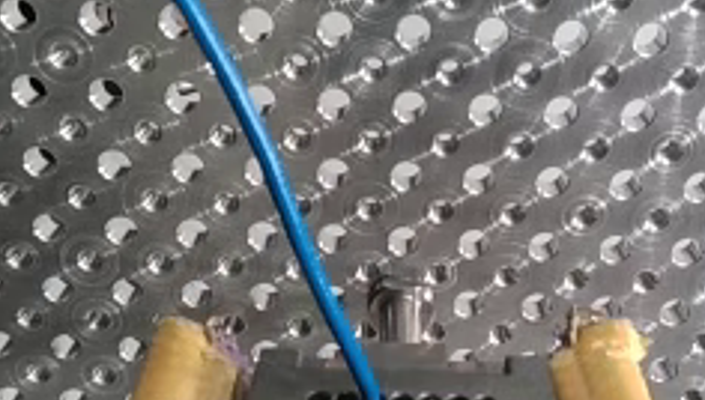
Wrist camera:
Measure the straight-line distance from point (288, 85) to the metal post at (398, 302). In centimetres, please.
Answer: approx. 6.8 centimetres
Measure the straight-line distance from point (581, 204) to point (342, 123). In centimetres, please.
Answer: approx. 7.0 centimetres
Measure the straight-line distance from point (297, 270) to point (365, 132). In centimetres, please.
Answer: approx. 4.7 centimetres
